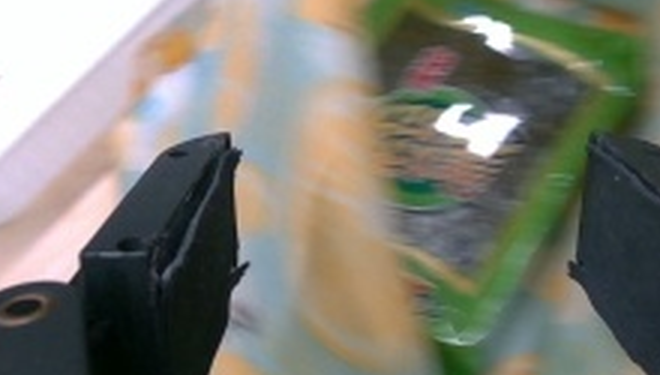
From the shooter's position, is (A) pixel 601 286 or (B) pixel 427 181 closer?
(A) pixel 601 286

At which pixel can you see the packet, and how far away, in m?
(475,163), 0.225 m

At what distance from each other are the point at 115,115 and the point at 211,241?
202 mm

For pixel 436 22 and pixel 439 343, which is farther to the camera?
pixel 436 22

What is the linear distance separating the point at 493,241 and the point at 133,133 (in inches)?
5.80

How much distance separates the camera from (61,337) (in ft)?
0.210

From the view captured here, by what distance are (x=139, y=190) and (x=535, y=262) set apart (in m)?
0.153

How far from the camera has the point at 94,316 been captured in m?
0.073

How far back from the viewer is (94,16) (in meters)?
0.307

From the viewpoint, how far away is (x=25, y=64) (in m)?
0.300

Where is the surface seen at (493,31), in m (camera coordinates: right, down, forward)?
(0.064, -0.061, 0.246)

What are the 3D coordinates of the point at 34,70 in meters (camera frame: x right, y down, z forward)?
(-0.134, -0.054, 0.298)

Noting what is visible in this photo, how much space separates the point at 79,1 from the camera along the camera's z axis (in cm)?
31.3

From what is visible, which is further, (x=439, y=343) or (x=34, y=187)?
(x=34, y=187)

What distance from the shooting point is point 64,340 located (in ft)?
0.209

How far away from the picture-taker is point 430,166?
0.749ft

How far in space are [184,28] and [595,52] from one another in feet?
0.537

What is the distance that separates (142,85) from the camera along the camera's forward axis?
0.886ft
